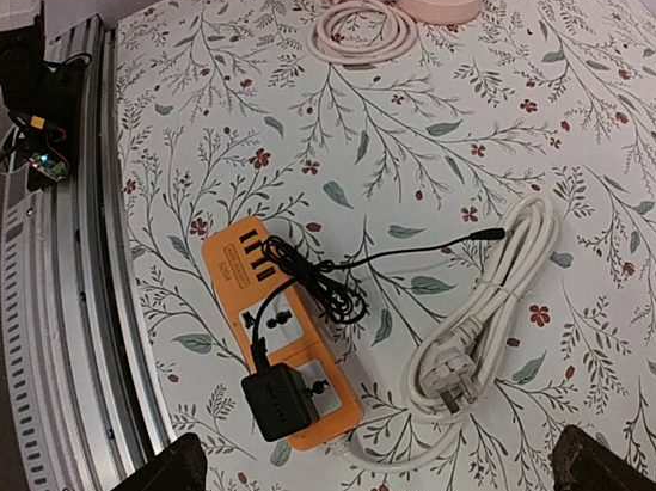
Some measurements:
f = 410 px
Q1. How far past the fingertips, in the pointing direction, is the orange power strip seen at (244, 275)? [inches]
A1. 6.6 in

Q2. How far laterally do the gripper fingers have to travel to be aligned with the orange power strip seen at (244, 275)? [inches]
A2. 3.4 in to the left

